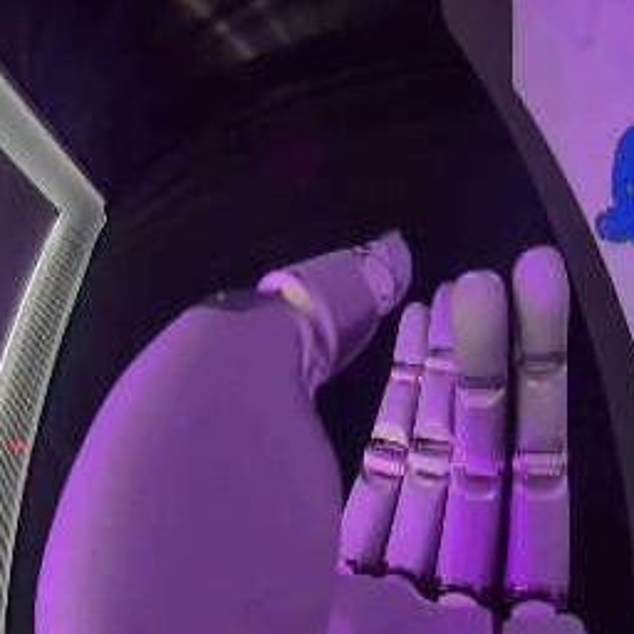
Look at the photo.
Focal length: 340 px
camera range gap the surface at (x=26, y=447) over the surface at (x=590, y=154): 30 in.
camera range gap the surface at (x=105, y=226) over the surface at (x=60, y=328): 9 in.
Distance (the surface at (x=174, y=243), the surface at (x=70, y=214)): 32 in.
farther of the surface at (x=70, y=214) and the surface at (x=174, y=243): The surface at (x=70, y=214).
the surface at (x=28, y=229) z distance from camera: 47 in.
